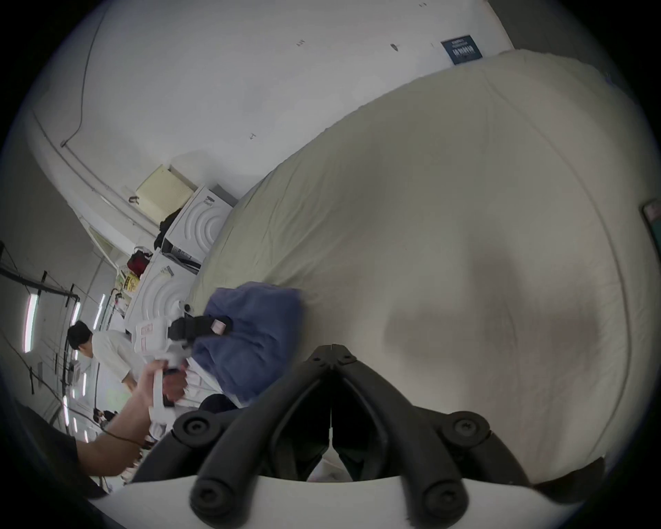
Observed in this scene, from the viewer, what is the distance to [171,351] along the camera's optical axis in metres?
0.240

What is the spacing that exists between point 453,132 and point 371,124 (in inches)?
12.37

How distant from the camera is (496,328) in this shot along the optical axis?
0.344ft

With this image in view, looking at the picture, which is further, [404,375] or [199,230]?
[199,230]

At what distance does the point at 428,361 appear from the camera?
12.9 cm

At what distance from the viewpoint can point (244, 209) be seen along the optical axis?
37.63 inches

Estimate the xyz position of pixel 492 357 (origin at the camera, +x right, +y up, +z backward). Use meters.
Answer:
(0.115, -0.066, -0.097)

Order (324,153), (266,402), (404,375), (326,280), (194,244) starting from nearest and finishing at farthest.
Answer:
(266,402)
(404,375)
(326,280)
(324,153)
(194,244)

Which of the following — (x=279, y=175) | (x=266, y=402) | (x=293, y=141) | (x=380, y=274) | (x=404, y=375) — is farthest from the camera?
(x=293, y=141)

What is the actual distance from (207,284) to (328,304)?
712 millimetres

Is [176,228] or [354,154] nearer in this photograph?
[354,154]

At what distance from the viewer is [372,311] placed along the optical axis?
7.33 inches

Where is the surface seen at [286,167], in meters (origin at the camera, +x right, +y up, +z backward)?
(-0.212, 0.465, -0.845)

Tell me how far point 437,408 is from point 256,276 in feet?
1.285

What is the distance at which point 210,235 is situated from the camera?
4.152ft

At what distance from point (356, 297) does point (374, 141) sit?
0.368 meters

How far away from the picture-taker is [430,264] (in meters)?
0.170

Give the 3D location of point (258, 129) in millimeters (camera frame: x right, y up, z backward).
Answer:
(-452, 840, -974)

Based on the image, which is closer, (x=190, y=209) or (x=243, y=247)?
(x=243, y=247)

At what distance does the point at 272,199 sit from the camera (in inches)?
25.51

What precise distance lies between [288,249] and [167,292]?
3.748 ft

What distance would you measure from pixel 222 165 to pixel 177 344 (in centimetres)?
146.9

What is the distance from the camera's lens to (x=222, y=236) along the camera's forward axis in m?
1.013
